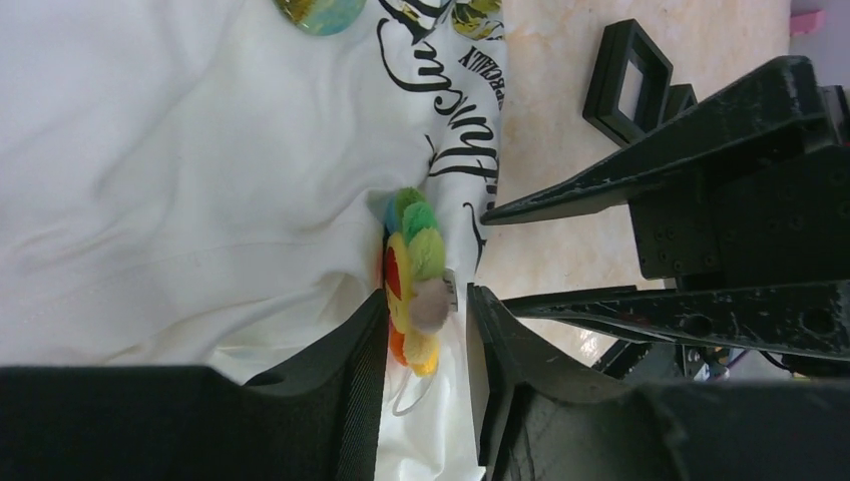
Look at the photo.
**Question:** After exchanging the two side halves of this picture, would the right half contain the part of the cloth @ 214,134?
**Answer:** yes

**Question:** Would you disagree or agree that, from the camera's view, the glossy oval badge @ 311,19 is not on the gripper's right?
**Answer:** agree

